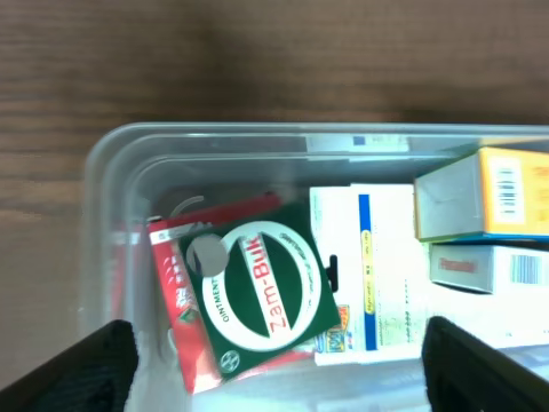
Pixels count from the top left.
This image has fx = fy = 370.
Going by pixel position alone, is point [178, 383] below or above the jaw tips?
below
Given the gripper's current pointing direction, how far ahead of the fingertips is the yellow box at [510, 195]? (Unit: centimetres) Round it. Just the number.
8
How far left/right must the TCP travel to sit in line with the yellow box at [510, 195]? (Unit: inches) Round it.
4 to the right
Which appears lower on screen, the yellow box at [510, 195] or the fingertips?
the fingertips
